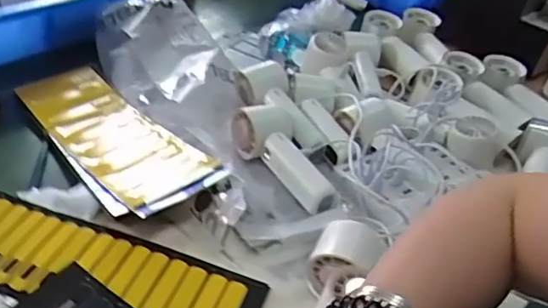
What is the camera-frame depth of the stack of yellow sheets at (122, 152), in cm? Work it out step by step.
Opposite edges: (24, 85), (183, 200)
Real span parallel to the image plane ≈ 22.3 cm
Span in pixels = √((183 − 24)² + (200 − 85)²) = 196 px
Focal length ≈ 570 px
Distance = focal length × real span / span in pixels = 570 × 22.3 / 196 = 64.9 cm
